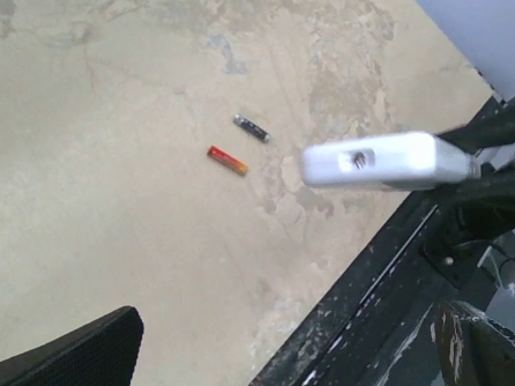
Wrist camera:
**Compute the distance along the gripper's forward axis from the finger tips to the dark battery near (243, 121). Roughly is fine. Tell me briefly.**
14 inches from the fingertips.

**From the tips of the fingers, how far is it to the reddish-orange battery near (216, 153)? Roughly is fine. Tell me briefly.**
About 15 inches from the reddish-orange battery near (216, 153).

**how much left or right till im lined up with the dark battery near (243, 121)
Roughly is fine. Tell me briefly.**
About 3 inches left.

